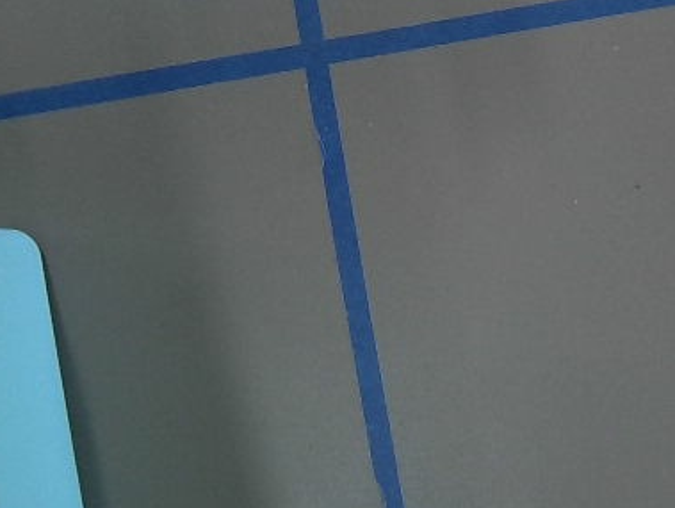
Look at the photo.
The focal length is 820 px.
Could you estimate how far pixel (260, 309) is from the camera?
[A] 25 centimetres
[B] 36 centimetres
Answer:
B
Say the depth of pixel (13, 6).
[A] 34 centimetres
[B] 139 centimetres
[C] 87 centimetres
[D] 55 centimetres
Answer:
A
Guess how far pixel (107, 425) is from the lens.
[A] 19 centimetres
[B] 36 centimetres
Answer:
B
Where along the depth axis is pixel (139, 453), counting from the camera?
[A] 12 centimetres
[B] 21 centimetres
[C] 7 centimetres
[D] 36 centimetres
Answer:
D
